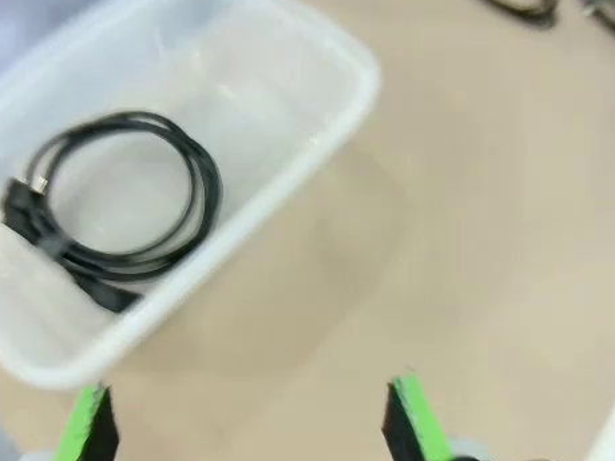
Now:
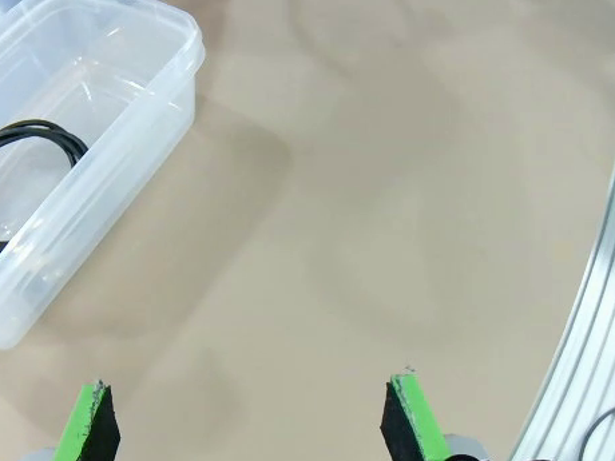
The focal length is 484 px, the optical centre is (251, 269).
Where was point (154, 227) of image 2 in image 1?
[274, 266]
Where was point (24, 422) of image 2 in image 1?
hidden
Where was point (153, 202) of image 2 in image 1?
[274, 237]
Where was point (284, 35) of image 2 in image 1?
[415, 77]
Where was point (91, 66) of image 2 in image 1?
[212, 60]
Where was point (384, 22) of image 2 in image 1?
[507, 86]
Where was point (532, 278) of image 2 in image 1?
[597, 373]
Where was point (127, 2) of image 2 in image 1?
[290, 9]
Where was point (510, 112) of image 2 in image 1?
[602, 208]
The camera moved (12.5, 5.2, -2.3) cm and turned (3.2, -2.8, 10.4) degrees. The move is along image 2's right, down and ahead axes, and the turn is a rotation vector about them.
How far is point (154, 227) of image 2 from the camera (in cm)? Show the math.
In image 1: (274, 266)
Lens distortion: small
With the camera's turn undone = (274, 266) rotated by (-3.2, 2.8, -10.4) degrees = (299, 287)
Parallax in x = 299 - 154 = 145 px
Pixels from centre = 299 - 251 = 48 px
Depth = (focal length * move right - pixels from centre * move ahead) / parallax = (484 * 12.5 - 48 * (-2.3)) / 145 = (6050 - (-110.4)) / 145 = 6160.4 / 145 = 42.5 cm
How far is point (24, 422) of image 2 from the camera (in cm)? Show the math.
In image 1: hidden, so can't triangulate
Estimated depth ≈ 36.2 cm
